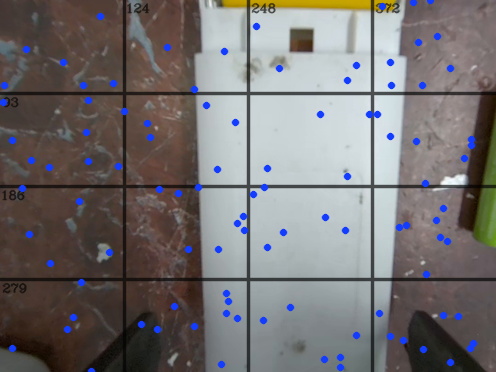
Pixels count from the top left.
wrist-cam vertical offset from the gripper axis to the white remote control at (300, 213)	Up by 3.9 cm.
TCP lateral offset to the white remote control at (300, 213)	Right by 0.5 cm.
